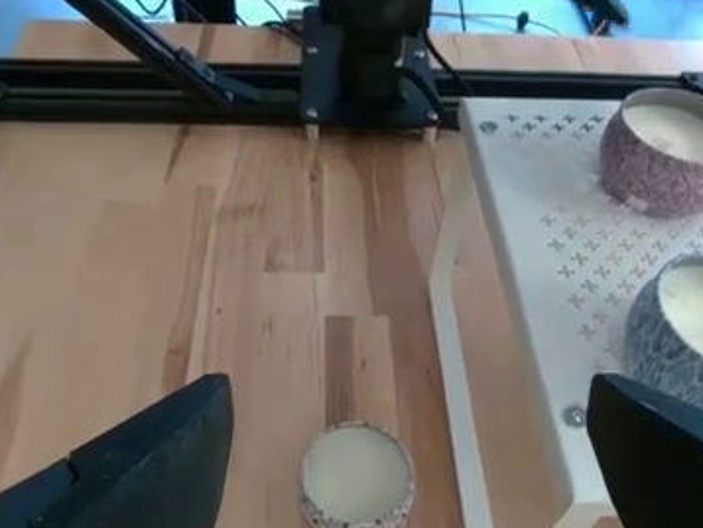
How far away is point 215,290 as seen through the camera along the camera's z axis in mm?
456

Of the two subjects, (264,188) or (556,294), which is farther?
(264,188)

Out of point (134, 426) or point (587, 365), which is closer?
point (134, 426)

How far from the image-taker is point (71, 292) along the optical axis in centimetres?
44.9

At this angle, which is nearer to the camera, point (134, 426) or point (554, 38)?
point (134, 426)

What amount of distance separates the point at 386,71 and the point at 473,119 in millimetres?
245

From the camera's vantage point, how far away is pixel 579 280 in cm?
26.5

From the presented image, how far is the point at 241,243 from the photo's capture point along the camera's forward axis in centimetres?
48.8

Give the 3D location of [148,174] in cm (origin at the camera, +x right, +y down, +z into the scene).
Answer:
(-16.9, -7.4, 53.9)

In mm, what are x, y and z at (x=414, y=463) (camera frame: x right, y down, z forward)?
(37, 117, 370)

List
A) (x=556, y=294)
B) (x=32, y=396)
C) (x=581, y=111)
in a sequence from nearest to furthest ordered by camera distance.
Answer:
1. (x=556, y=294)
2. (x=581, y=111)
3. (x=32, y=396)

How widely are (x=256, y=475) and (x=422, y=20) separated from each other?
38.1 centimetres

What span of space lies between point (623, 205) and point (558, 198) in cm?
3.1

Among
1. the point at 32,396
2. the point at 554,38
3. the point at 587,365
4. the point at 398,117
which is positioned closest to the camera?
the point at 587,365

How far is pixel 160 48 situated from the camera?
1.765 ft

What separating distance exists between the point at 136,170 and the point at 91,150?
0.049 m

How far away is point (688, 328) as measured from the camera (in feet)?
0.673

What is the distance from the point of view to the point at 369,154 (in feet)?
1.868

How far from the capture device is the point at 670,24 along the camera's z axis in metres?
2.627

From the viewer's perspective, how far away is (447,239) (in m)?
0.431

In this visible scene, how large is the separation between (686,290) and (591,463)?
0.069m

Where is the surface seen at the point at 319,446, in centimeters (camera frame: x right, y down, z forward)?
(-1.7, 9.8, 34.1)

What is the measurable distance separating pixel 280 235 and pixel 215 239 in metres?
0.049
